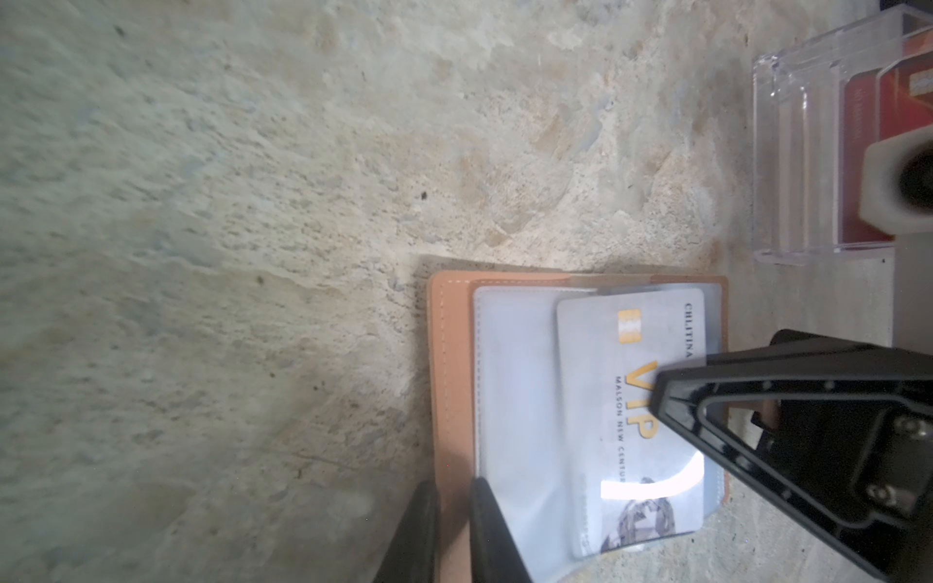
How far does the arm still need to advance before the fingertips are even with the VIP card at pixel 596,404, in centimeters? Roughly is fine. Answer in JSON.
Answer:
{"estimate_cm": 3}
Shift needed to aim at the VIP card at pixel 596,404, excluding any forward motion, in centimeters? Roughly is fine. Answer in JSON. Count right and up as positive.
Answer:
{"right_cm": 5, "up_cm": 1}
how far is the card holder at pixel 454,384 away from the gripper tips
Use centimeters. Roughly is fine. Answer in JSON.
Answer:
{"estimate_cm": 3}
